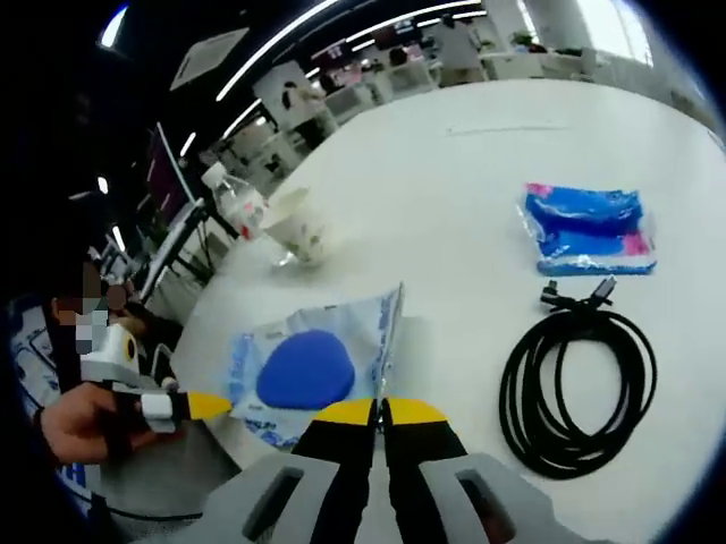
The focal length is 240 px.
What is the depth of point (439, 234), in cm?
23.5
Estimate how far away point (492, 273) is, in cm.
18.2
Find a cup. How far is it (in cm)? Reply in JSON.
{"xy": [290, 223], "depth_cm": 23.7}
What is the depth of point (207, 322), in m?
0.375
